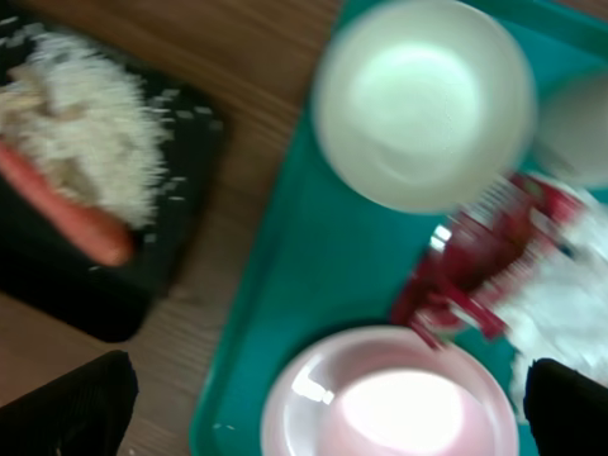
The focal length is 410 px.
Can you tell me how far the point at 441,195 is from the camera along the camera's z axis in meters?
0.240

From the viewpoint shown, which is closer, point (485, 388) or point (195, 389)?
point (485, 388)

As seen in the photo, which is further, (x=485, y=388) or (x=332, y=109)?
(x=485, y=388)

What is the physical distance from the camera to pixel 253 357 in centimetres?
32.6

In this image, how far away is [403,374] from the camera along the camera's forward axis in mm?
295

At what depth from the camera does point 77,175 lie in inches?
11.73

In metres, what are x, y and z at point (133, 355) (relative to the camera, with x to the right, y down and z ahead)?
(-0.138, 0.104, 0.344)

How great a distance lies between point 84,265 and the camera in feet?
1.093

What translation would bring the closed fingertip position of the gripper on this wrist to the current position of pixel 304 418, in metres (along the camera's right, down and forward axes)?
(-0.005, 0.112, 0.220)

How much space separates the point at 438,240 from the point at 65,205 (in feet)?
0.872

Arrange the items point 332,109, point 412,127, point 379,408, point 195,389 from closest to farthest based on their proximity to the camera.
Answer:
point 332,109 < point 412,127 < point 379,408 < point 195,389

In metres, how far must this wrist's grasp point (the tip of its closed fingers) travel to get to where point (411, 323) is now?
0.198

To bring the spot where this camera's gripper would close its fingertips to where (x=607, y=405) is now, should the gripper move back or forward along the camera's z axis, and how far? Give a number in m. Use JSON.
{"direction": "back", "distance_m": 0.029}

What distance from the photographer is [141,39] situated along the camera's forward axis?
300mm

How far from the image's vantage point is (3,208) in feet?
1.103

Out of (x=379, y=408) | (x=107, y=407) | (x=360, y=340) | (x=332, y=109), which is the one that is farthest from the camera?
(x=379, y=408)

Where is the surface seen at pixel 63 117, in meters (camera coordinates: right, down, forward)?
(-0.169, -0.078, 0.301)

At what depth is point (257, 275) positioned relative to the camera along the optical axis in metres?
0.315

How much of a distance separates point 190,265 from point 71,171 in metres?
0.105

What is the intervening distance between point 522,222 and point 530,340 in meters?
0.093

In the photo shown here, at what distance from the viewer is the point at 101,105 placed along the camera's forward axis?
303mm

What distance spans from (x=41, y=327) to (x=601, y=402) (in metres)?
0.394

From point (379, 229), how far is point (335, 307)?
0.221 feet

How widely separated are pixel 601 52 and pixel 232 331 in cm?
32.3

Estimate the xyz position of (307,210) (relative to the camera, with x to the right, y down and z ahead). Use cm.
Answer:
(0.3, -1.2, 30.0)

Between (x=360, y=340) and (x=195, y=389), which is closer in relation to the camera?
(x=360, y=340)

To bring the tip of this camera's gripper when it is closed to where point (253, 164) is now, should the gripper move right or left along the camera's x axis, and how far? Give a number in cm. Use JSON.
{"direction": "left", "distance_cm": 4.1}
